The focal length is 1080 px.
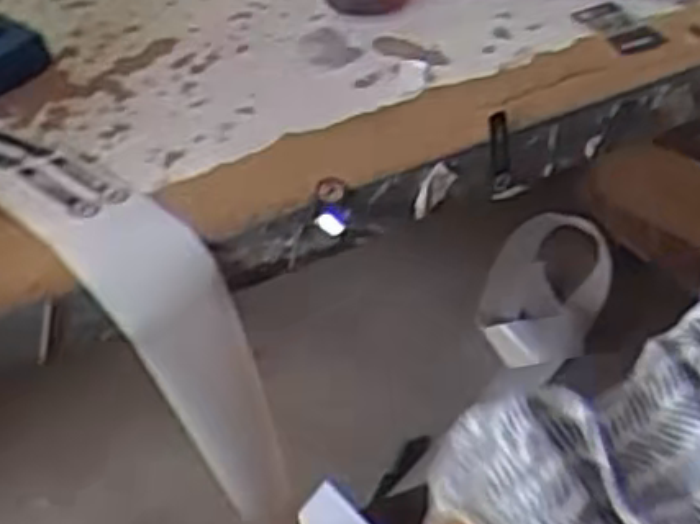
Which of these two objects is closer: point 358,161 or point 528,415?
point 528,415

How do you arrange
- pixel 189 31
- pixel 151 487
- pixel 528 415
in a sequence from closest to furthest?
pixel 528 415 < pixel 189 31 < pixel 151 487

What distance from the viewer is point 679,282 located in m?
1.503

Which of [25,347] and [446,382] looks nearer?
[25,347]

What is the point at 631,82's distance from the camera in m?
0.640

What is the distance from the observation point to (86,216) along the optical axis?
0.542 m

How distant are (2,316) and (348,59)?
0.266 metres

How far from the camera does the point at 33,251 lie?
0.526 metres

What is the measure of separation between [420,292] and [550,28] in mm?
843

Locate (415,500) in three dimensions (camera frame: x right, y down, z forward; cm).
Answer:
(6.9, 24.9, 112.0)

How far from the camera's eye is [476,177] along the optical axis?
61.1 cm

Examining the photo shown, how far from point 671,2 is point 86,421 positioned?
34.42 inches

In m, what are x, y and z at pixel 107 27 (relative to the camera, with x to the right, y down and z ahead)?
(-0.158, -0.153, 0.716)

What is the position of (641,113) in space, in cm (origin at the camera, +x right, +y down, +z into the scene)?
(17.5, -8.9, 64.9)

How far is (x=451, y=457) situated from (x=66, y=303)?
21.2cm

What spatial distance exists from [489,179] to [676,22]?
170mm

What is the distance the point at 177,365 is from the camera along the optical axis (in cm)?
56.6

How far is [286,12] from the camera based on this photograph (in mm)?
711

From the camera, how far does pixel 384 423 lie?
1355 mm

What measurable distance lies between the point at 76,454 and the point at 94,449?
0.85 inches

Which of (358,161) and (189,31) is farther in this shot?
(189,31)

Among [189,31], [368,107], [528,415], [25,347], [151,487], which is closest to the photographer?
[528,415]

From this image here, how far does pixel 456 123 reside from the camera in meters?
0.626
